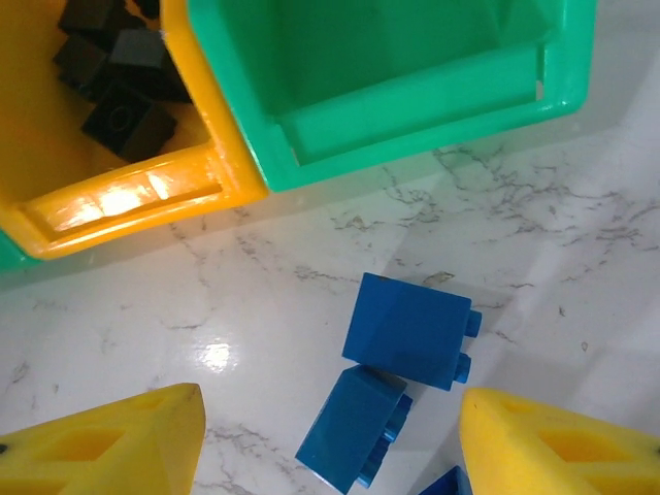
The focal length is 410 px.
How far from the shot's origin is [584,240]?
15.8 centimetres

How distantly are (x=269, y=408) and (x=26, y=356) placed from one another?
146mm

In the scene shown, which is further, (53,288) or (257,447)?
(53,288)

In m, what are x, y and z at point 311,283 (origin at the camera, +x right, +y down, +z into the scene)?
(-0.008, 0.015, 0.185)

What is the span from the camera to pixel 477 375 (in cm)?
16.0

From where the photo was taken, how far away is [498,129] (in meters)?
0.148

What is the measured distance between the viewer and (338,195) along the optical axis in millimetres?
189

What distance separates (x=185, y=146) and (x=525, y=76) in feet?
0.525

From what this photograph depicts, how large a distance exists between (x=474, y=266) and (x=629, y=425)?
7.7 cm

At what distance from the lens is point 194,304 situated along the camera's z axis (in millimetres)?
199

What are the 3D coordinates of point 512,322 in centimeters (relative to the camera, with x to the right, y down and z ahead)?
(7.2, 2.8, 16.0)

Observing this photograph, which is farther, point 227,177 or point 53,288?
point 53,288

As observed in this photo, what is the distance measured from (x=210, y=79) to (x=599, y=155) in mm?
153

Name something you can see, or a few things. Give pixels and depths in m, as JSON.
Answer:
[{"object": "tabletop", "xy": [258, 309], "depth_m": 0.189}, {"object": "empty green bin", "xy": [414, 113], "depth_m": 0.145}]

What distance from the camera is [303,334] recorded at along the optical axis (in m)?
0.181

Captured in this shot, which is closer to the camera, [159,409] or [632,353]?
[159,409]

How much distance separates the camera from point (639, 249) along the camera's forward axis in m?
0.153

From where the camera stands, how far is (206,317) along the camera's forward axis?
0.196 meters
